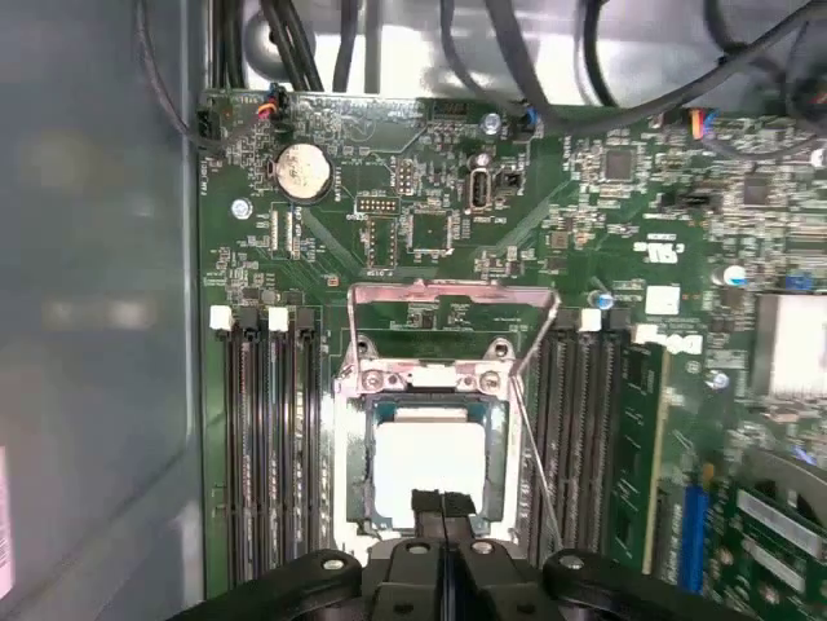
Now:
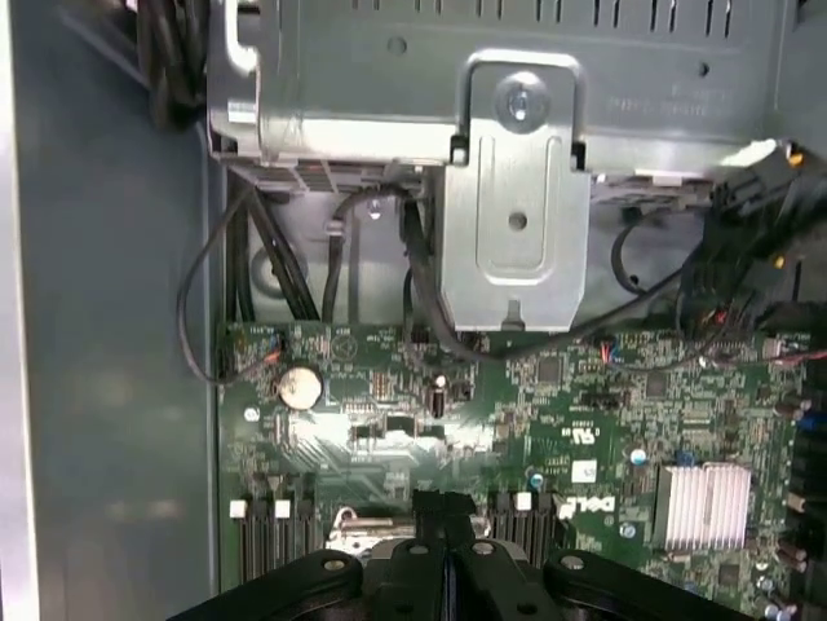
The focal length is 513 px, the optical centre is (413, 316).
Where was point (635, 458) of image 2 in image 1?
[731, 278]
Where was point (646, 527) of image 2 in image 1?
[741, 377]
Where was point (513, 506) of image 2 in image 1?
[576, 328]
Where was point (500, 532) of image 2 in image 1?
[556, 373]
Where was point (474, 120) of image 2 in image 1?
out of view
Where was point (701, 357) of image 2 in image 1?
[814, 151]
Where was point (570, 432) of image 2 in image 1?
[645, 247]
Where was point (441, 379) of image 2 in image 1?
[483, 157]
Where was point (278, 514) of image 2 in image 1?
[273, 329]
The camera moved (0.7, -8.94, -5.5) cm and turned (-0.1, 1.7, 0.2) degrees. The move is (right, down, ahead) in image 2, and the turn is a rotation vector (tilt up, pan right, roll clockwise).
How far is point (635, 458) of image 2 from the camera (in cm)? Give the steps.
Same point in image 1: (731, 278)
Lens distortion: small
Corrected for the turn = (731, 278) rotated by (0.1, -1.7, -0.2) degrees = (710, 277)
Shift in y = 277 - 458 = -181 px
Pixels from centre = 277 - 316 = -39 px
Depth = (focal length * move down - pixels from centre * move ahead) / shift = (513 * (-8.94) - (-39) * (-5.5)) / (-181) = (-4586.22 - 214.5) / (-181) = -4800.72 / (-181) = 26.5 cm
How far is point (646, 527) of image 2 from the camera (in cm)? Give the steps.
Same point in image 1: (741, 377)
Lens distortion: small
Corrected for the turn = (741, 377) rotated by (0.1, -1.7, -0.2) degrees = (720, 374)
Shift in y = 374 - 527 = -153 px
Pixels from centre = 374 - 316 = 58 px
Depth = (focal length * move down - pixels from centre * move ahead) / shift = (513 * (-8.94) - 58 * (-5.5)) / (-153) = (-4586.22 - (-319)) / (-153) = -4267.22 / (-153) = 27.9 cm
